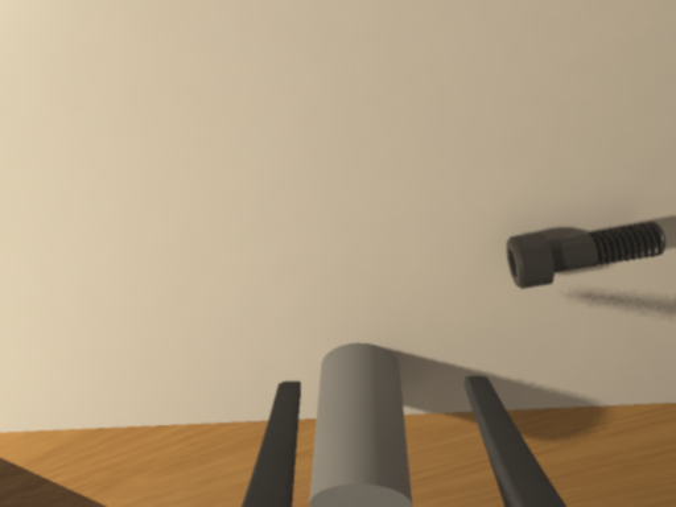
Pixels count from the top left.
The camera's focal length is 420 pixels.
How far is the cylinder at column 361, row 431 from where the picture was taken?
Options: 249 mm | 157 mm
157 mm
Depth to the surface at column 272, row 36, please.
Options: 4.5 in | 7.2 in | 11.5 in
4.5 in
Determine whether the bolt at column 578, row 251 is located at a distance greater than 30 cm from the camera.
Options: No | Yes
No
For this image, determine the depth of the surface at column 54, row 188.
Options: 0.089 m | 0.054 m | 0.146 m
0.146 m
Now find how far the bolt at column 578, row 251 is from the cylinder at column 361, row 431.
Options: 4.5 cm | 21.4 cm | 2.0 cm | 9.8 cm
9.8 cm
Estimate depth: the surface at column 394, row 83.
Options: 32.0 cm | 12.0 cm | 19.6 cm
12.0 cm
